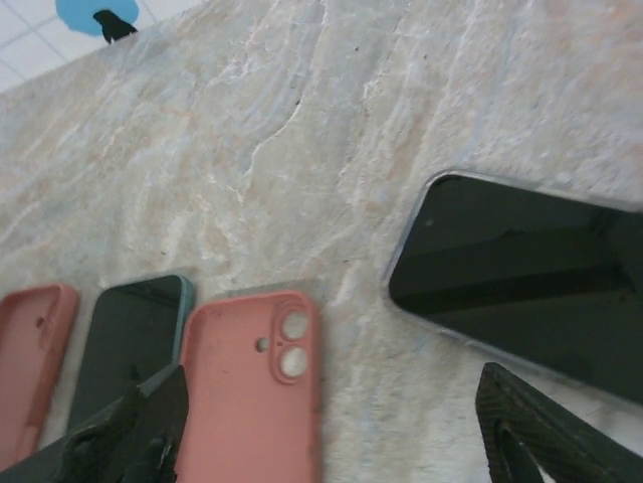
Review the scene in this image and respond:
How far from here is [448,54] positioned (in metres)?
0.236

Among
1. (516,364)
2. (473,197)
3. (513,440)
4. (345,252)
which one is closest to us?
(513,440)

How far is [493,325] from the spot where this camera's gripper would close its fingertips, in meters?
0.086

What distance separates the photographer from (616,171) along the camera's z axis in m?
0.171

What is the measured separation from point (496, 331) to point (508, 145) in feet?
0.318

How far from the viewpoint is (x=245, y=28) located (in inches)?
13.08

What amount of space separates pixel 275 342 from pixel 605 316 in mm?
138

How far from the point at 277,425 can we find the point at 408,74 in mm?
208

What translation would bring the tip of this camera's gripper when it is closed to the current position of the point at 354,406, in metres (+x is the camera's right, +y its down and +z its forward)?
(0.010, 0.036, 0.075)

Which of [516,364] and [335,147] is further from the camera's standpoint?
[335,147]

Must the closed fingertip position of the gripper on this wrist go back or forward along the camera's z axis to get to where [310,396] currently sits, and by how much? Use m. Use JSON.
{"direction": "forward", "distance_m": 0.079}

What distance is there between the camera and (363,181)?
8.60 inches

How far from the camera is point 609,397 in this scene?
0.134 meters

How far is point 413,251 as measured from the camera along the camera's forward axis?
0.583 feet

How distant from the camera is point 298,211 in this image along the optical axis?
22.6 cm

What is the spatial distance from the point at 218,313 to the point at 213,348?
0.019 meters

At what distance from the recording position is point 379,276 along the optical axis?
0.191 meters

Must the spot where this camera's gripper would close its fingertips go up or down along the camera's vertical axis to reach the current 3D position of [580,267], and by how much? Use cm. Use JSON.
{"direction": "up", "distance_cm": 2.5}

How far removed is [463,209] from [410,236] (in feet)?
0.087

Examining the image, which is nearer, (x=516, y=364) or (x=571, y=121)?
(x=516, y=364)

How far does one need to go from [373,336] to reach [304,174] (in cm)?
10.7

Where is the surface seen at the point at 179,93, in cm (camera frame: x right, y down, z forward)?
(-12.2, -12.5, 32.7)

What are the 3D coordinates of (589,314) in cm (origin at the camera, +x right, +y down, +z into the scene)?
(9.6, 2.6, 14.2)

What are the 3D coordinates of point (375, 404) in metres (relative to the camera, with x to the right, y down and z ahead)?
(0.021, 0.069, 0.167)

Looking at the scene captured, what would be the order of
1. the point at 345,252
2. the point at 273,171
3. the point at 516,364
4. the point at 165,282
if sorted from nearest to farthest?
the point at 516,364
the point at 345,252
the point at 165,282
the point at 273,171

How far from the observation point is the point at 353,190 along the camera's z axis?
0.218 metres

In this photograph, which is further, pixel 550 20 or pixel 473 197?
pixel 550 20
